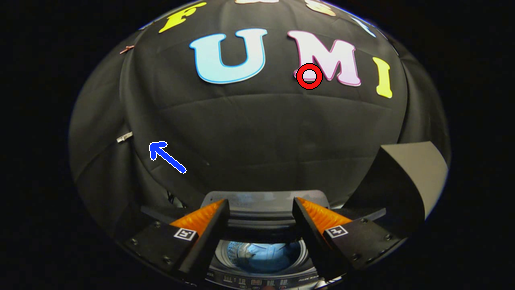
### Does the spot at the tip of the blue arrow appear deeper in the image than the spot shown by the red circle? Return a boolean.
true

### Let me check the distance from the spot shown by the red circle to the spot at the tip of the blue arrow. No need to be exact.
I'd say 964 mm.

